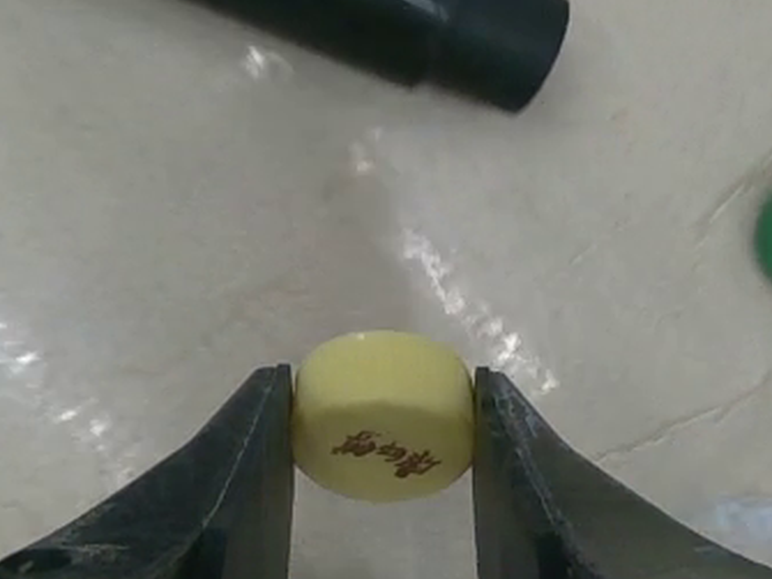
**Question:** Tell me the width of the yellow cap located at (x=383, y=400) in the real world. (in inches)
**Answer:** My estimate is 1 inch.

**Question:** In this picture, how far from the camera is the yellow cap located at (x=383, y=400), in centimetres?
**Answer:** It's 13 centimetres away.

